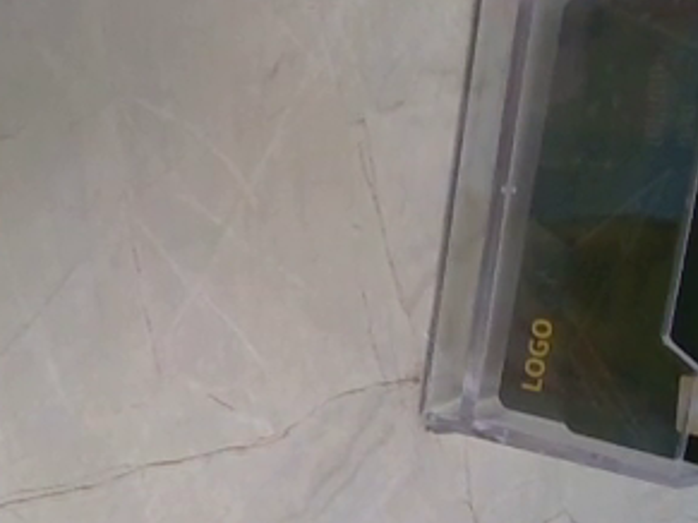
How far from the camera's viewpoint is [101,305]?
0.461 feet

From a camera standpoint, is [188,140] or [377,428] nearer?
[188,140]

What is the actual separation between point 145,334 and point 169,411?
1.5 cm

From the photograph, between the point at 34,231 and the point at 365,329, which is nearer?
the point at 34,231

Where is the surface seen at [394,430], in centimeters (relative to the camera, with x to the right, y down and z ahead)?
(0.9, 3.5, 20.0)

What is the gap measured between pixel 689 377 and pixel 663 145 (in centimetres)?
4.2

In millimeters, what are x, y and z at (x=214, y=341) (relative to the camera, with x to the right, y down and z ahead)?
(-23, 14, 158)

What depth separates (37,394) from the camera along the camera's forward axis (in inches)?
5.32

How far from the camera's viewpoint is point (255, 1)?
150mm

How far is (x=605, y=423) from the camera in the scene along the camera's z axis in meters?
0.190

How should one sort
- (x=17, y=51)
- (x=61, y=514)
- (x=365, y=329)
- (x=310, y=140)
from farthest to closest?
(x=365, y=329)
(x=310, y=140)
(x=61, y=514)
(x=17, y=51)

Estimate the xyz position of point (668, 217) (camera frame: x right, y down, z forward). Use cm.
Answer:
(5.7, -0.8, 18.3)

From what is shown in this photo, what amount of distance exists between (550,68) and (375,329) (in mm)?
63

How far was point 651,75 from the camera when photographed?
0.185 meters

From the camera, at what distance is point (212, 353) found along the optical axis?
159mm

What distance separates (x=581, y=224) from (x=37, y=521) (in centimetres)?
11.6

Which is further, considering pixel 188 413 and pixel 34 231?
pixel 188 413

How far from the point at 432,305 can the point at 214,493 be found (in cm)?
6.2

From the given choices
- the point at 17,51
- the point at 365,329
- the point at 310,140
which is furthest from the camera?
the point at 365,329

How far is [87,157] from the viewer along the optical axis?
5.25 inches

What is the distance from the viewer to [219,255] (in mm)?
155

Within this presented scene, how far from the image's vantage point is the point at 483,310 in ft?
0.686

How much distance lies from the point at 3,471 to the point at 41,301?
0.026 metres
